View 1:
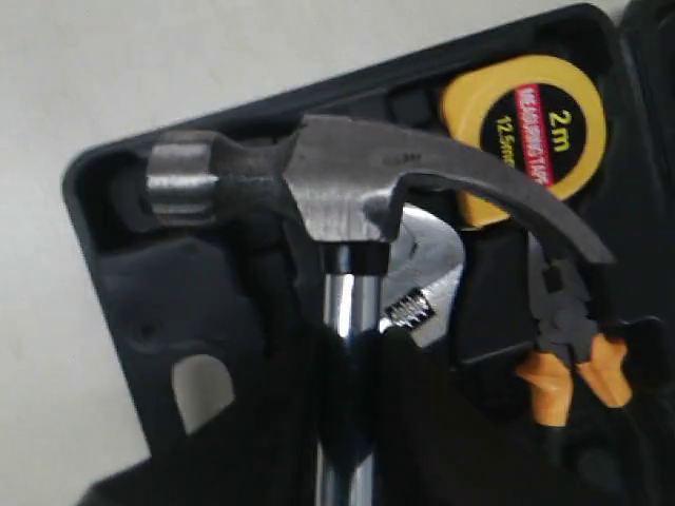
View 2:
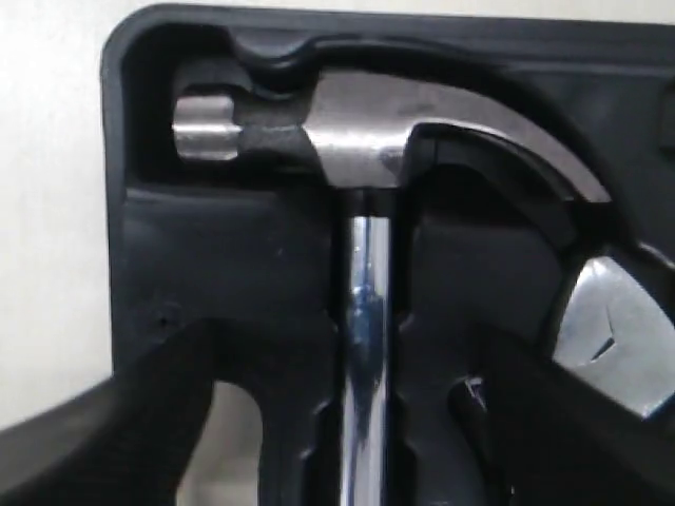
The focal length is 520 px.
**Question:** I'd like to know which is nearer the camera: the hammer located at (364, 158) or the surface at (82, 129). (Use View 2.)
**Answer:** hammer located at (364, 158)

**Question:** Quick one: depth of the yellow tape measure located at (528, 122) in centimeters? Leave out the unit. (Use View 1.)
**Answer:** 19.1

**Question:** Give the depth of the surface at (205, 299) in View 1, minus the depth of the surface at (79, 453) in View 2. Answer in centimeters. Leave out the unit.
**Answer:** 13.0

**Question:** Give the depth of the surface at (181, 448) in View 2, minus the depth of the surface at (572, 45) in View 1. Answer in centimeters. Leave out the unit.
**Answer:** -9.5

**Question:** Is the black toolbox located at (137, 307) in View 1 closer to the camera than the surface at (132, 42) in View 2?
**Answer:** no

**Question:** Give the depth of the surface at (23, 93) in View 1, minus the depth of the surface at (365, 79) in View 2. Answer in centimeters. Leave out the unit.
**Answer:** 9.2

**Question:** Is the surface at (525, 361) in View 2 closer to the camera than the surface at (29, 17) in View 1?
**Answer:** yes

